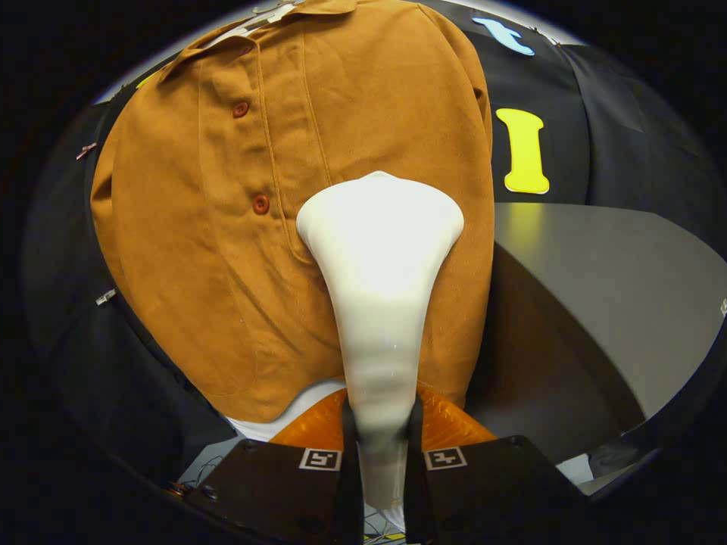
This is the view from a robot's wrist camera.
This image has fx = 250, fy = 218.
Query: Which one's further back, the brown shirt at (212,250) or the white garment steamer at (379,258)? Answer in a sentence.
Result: Comparing the brown shirt at (212,250) with the white garment steamer at (379,258), the object at greater depth is the brown shirt.
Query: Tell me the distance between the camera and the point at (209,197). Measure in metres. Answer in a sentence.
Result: In this image, the depth of the point at (209,197) is roughly 0.162m.
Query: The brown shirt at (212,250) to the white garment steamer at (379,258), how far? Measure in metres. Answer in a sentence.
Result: Measured in 3D, the distance from the brown shirt at (212,250) to the white garment steamer at (379,258) is 0.147m.
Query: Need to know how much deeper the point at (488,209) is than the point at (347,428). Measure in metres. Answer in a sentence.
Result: The depth gap between the point at (347,428) and the farther point at (488,209) is 0.067m.
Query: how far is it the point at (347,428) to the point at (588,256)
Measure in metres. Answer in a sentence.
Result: Taking depth into account, the point at (347,428) and the point at (588,256) are 0.199m apart.
